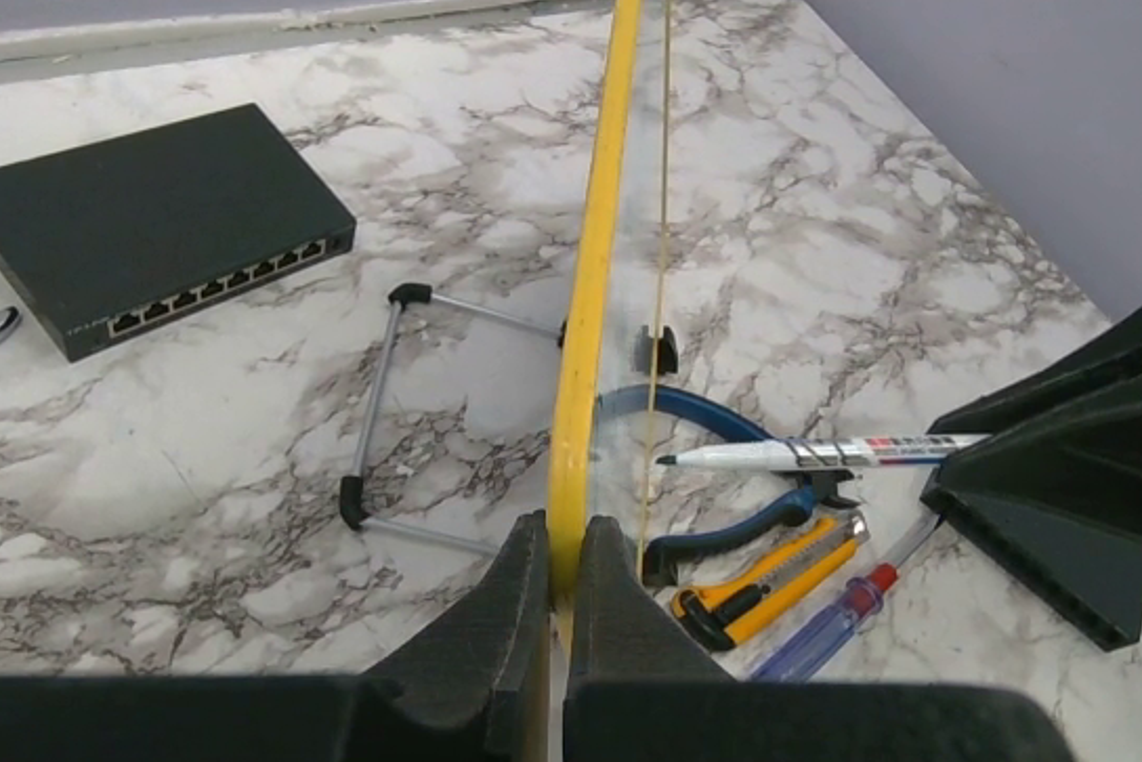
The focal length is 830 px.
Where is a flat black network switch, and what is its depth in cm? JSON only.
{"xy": [152, 223], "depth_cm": 41.3}
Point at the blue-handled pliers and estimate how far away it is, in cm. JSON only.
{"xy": [737, 422], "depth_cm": 49.5}
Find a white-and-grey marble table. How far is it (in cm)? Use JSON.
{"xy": [874, 234], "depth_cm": 67.4}
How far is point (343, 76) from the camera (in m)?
0.54
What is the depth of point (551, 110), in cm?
60.5
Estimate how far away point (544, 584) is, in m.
0.11
